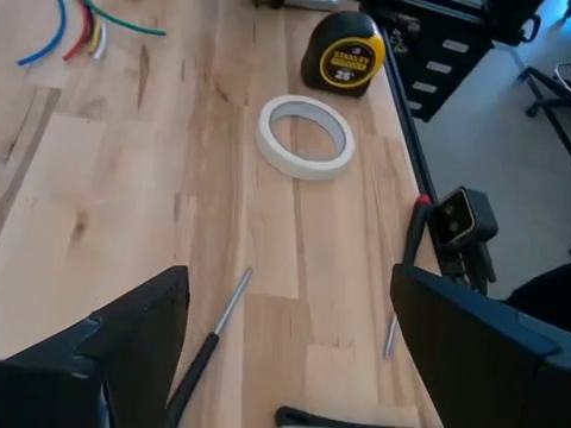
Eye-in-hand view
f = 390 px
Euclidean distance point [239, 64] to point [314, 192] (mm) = 181
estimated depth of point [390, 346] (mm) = 305
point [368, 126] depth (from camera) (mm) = 446
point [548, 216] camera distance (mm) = 1813
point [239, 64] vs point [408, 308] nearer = point [408, 308]
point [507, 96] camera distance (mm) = 2313
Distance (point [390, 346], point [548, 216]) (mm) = 1867
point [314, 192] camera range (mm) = 367
